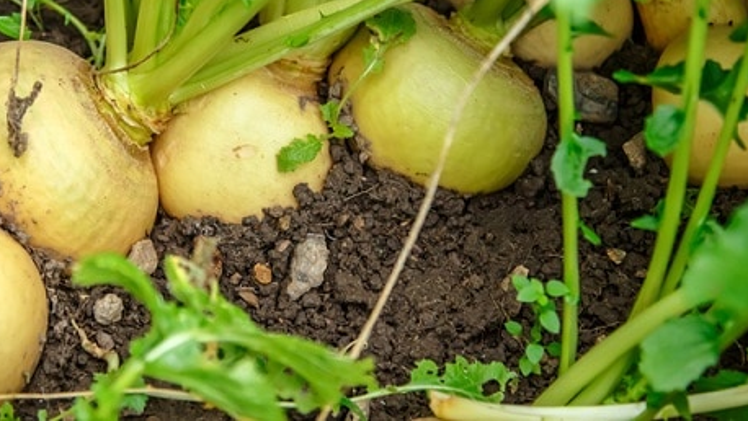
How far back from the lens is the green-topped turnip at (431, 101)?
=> 0.756 meters
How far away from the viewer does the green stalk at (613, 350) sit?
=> 0.680 meters
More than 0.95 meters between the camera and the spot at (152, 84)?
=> no
